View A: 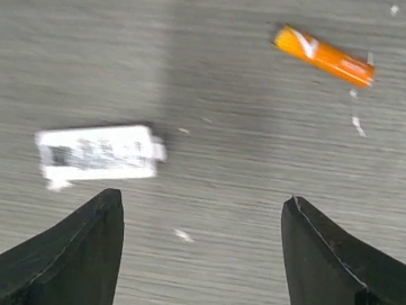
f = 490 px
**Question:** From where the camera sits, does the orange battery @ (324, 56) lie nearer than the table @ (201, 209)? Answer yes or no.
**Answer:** yes

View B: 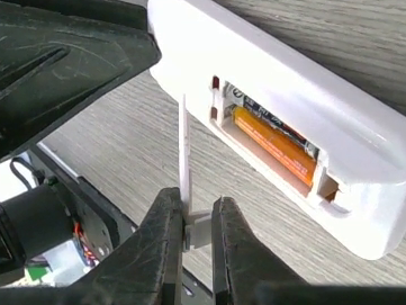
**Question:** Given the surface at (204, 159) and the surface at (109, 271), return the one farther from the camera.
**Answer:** surface at (204, 159)

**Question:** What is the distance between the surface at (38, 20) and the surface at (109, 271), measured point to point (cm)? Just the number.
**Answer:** 12

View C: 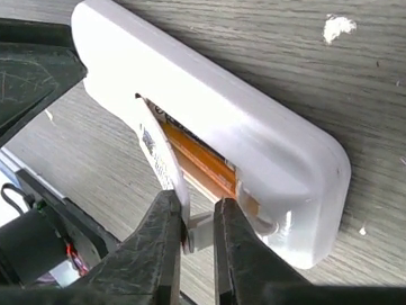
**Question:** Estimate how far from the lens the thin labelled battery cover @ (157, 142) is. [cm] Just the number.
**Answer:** 16

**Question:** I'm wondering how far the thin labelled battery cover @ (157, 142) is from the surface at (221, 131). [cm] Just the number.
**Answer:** 3

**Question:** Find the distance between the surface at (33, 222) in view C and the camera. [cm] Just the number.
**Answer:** 47

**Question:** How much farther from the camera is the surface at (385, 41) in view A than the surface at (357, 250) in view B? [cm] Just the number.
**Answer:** 5

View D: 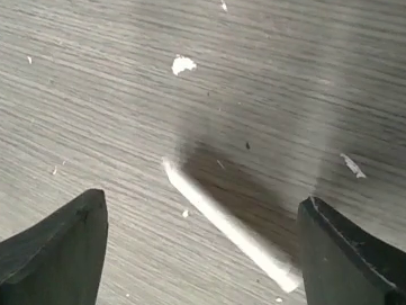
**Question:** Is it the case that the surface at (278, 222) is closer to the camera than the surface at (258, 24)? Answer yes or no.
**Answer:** no

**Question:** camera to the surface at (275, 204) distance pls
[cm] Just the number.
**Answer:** 17

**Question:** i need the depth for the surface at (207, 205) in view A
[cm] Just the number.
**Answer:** 23

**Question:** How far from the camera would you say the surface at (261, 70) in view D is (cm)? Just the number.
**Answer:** 15

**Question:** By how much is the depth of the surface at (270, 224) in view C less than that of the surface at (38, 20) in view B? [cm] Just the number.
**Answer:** 4

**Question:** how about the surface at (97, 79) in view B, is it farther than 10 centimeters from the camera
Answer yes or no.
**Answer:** yes

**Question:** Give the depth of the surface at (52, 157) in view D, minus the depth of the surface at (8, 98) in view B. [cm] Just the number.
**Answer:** 4

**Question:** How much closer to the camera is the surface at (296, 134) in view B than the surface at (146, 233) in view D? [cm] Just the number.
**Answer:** 6

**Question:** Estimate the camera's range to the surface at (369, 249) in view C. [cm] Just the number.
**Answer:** 15

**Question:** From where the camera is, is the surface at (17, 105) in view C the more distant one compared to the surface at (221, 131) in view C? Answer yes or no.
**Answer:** yes

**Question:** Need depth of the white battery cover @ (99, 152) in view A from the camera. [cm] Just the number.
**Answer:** 23

